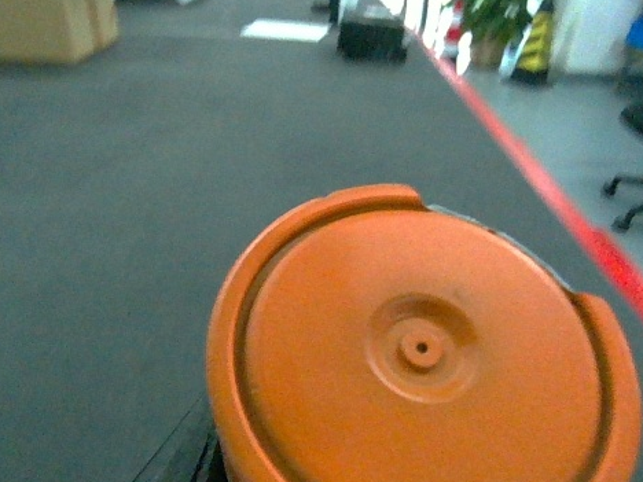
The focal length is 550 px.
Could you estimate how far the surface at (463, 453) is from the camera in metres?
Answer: 0.062
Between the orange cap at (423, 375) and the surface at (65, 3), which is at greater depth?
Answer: surface at (65, 3)
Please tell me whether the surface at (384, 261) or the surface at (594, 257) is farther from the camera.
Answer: surface at (594, 257)
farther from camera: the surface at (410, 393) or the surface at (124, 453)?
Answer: surface at (124, 453)
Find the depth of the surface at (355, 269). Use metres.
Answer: 0.067
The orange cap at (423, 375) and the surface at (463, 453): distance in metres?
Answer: 0.010
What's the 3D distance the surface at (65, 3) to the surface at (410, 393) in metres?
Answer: 1.205
